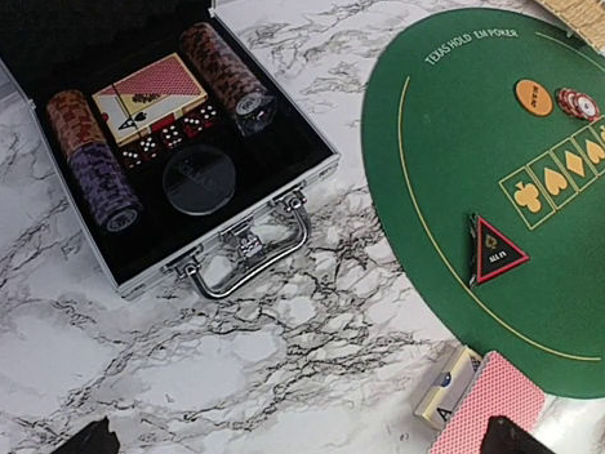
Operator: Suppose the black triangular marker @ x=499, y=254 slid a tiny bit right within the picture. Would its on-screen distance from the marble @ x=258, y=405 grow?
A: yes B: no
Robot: A: yes
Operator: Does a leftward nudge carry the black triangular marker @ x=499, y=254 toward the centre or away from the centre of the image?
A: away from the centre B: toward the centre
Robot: B: toward the centre
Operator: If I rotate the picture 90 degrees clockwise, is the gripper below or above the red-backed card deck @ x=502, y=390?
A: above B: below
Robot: A: above
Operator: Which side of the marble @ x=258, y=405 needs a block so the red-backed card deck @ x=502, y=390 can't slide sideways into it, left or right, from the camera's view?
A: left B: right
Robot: B: right
